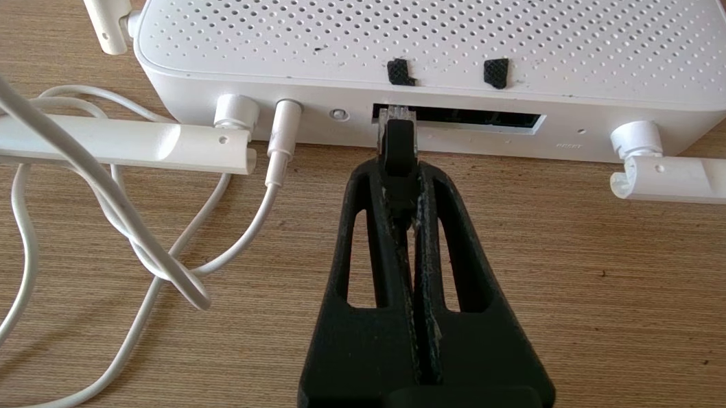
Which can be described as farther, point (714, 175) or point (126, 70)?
point (126, 70)

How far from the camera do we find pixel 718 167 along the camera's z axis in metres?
0.149

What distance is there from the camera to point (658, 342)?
0.150 m

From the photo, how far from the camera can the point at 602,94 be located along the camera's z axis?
14.7 cm

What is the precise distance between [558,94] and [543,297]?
0.071 m

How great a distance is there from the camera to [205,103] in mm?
159

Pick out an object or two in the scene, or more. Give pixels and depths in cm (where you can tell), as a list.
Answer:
- ethernet cable (396, 143)
- white router (442, 18): 15.9 cm

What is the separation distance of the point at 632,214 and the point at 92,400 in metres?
0.204

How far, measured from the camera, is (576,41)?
15.5 cm

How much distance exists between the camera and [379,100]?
0.500ft

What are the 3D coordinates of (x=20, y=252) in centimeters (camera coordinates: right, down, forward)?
(-12.8, 1.8, 16.3)

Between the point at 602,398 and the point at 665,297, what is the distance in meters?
0.045

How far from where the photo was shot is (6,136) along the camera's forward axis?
0.141 meters

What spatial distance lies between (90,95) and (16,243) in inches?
2.69

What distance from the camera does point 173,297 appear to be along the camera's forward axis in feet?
0.516

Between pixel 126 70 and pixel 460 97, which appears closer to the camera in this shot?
pixel 460 97

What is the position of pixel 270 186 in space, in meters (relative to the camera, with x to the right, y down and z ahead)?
(-0.030, -0.006, 0.145)
